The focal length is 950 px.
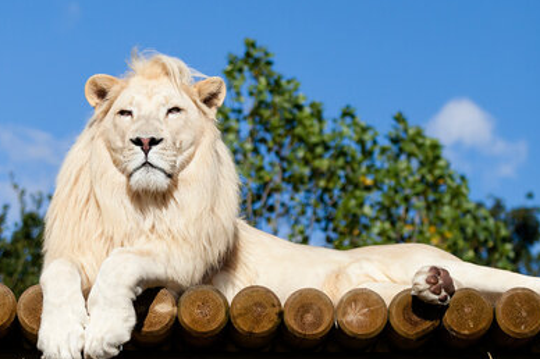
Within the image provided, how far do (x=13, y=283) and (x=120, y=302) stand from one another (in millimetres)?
8025

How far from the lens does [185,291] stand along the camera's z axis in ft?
10.4

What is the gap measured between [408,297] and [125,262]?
3.13ft

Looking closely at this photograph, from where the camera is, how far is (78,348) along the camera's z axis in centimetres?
294

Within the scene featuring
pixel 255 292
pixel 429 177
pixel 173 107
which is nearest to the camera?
pixel 255 292

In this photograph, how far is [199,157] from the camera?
3.74 meters

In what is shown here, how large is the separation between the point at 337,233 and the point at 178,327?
5645mm

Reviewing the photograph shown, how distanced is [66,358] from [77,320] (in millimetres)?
146

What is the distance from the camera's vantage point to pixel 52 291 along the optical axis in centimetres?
311

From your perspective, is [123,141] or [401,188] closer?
[123,141]

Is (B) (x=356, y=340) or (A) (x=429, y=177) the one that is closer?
(B) (x=356, y=340)

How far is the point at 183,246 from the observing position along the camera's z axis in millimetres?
3576

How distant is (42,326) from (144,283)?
380mm

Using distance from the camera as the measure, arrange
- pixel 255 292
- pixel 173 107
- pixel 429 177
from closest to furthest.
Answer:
pixel 255 292, pixel 173 107, pixel 429 177

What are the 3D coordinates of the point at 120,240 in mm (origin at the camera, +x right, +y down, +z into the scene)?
(-563, 228, 3588)

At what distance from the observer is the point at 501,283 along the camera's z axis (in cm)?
363

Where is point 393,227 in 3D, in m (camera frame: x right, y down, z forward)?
(1.15, 0.45, 8.84)

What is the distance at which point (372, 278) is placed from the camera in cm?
392

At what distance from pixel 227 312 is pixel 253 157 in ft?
18.4

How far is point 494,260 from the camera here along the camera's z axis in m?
9.13

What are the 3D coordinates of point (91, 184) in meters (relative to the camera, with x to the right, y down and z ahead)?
(-0.70, 0.02, 3.74)

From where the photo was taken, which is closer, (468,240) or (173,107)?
(173,107)

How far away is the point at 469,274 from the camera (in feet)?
12.1
